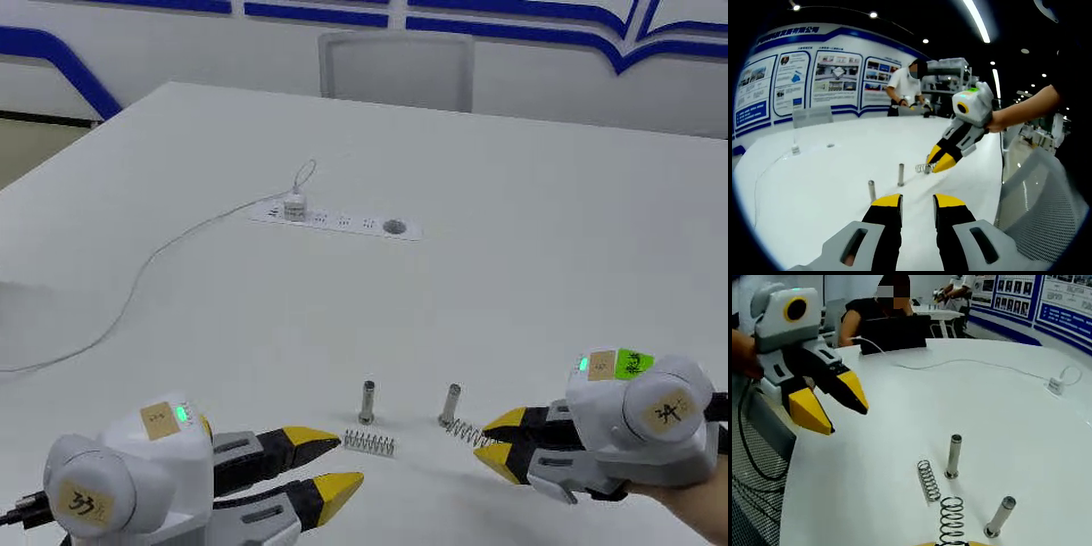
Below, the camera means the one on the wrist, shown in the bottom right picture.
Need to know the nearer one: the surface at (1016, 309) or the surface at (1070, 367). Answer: The surface at (1070, 367).
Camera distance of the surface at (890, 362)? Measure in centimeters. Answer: Roughly 58.0 cm.
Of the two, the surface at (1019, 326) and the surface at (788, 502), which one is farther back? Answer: The surface at (1019, 326).
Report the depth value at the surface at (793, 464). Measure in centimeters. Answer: Roughly 26.1 cm.
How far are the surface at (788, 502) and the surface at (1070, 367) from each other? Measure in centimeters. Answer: Roughly 101.5 cm.
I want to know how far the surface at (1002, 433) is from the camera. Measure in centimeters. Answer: Roughly 30.3 cm.
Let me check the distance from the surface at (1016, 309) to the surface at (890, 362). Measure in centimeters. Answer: Roughly 309.4 cm.
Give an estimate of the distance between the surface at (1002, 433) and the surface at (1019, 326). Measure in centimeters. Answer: Roughly 316.6 cm.
